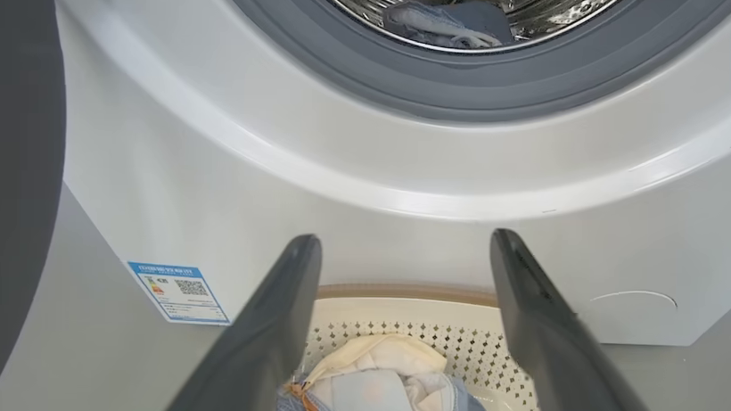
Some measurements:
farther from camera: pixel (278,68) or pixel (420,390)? Pixel (420,390).
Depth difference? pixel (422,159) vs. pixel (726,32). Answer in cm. 9.4 cm.
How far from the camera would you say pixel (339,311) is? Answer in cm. 40.1 cm.
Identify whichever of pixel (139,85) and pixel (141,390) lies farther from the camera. Pixel (141,390).
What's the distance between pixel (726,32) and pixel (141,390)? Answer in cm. 56.5 cm.
